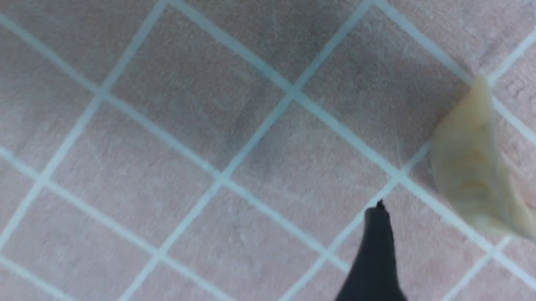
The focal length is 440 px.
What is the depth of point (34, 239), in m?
0.166
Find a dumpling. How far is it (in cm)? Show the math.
Position in the image: (476, 170)
Endpoints: (438, 192), (505, 163)
Apparent span = √((505 − 438)² + (192 − 163)²) = 73 px
True span ≈ 2.6 cm
Depth = focal length × true span ÷ apparent span = 440 × 2.6 ÷ 73 = 15.7 cm
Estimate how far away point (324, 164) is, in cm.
15.8
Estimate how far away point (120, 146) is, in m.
0.155
